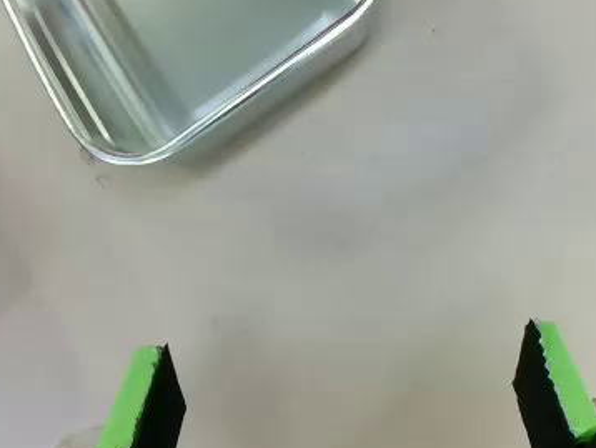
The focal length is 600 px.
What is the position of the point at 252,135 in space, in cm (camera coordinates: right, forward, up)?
(-1.9, 24.7, 3.6)

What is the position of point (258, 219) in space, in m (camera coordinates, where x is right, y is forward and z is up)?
(-0.016, 0.246, 0.002)

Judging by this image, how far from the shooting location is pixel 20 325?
0.266m

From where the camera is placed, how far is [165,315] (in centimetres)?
25.3

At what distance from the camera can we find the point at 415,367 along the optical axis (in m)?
0.234

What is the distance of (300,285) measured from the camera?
243mm

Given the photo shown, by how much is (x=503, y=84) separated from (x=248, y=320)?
14.2cm

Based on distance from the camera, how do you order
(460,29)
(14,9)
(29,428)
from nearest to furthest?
(14,9)
(460,29)
(29,428)

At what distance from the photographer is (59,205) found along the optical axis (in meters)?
0.263

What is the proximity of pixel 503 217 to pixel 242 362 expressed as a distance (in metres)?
0.121

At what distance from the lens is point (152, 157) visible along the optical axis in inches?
7.87

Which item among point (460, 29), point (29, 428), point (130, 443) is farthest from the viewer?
point (29, 428)

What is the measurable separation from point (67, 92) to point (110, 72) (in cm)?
4.0

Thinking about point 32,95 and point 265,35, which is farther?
point 32,95

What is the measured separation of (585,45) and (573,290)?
0.101m

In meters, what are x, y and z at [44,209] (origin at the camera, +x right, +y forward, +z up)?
(-0.118, 0.265, 0.006)

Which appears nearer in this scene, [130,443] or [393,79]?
[130,443]

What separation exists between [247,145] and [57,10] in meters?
0.106

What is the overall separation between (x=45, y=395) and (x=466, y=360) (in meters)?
0.192

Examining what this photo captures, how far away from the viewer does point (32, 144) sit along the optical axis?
267 millimetres

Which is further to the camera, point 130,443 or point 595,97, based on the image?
point 595,97

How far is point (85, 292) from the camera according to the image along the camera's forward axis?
0.853 ft

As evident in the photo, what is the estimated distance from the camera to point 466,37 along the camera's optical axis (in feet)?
0.762
